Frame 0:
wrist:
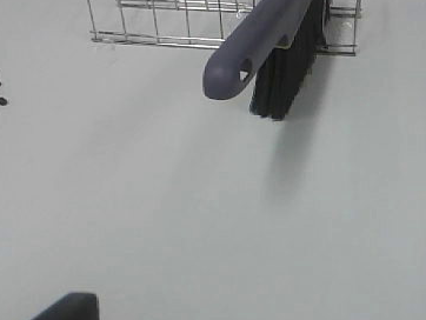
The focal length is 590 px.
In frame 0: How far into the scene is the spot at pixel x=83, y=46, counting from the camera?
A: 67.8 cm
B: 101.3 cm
A
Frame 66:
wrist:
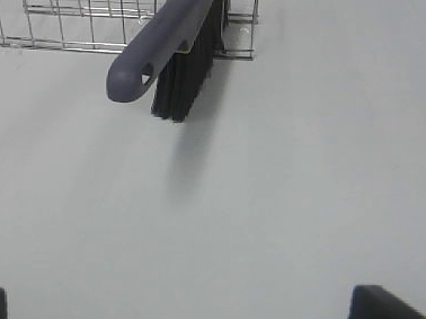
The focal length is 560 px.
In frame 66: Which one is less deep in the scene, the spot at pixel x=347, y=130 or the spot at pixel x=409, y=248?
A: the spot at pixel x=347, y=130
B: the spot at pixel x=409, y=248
B
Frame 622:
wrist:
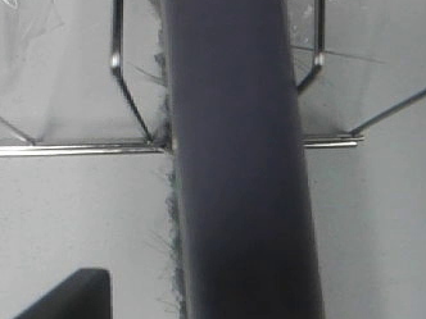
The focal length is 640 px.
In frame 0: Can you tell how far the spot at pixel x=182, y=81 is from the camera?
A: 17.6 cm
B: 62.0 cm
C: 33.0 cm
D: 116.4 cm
B
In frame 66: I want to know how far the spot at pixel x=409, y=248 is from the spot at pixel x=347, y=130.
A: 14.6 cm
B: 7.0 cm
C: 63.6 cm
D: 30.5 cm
A
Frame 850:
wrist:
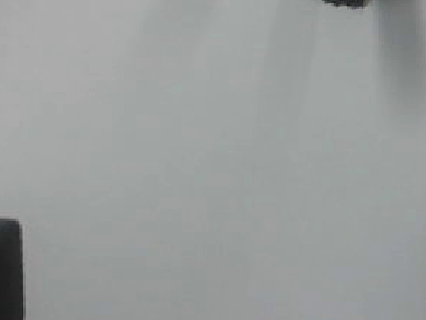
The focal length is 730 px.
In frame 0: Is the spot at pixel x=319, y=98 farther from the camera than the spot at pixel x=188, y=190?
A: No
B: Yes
B
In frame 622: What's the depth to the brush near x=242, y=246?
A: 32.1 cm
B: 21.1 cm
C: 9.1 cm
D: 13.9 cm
D
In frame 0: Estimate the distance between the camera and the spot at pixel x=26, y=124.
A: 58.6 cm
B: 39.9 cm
A
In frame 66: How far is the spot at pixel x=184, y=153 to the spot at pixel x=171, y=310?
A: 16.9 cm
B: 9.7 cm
A
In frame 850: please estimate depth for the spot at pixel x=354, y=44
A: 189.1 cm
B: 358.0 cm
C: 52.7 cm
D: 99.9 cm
C
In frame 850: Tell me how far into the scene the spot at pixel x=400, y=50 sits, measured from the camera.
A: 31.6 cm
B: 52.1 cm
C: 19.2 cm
B
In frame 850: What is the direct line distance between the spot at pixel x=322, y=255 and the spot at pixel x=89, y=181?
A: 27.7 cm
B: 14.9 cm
B
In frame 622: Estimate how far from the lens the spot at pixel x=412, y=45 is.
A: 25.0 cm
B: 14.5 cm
A
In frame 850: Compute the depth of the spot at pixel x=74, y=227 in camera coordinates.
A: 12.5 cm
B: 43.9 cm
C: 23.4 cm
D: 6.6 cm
B
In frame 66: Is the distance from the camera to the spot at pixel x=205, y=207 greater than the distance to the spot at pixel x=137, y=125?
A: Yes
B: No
B
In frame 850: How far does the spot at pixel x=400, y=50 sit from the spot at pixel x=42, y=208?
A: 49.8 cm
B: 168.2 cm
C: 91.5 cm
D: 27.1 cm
D
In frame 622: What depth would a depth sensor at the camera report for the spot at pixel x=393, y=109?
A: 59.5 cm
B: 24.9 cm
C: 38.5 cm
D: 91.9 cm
B
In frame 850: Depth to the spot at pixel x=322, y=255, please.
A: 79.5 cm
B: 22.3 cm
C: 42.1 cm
C
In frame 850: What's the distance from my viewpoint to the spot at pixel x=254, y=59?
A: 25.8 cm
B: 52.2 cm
B
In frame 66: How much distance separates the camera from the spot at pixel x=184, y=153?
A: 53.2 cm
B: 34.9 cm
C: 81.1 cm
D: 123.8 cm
A
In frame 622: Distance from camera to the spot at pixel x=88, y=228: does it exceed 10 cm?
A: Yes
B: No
A
